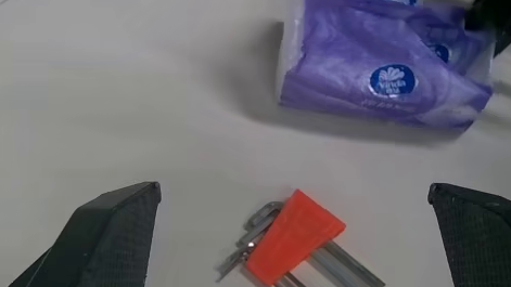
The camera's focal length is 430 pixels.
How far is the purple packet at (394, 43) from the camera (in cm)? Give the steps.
Physical size ≈ 12.5 cm
Edge pixels: (286, 28), (491, 58)
Apparent size = √((491 − 286)² + (58 − 28)²) = 207 px
Depth = focal length × physical size / apparent size = 430 × 12.5 / 207 = 26.0 cm
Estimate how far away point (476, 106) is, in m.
0.25
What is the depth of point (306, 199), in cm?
21.3
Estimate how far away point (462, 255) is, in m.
0.09
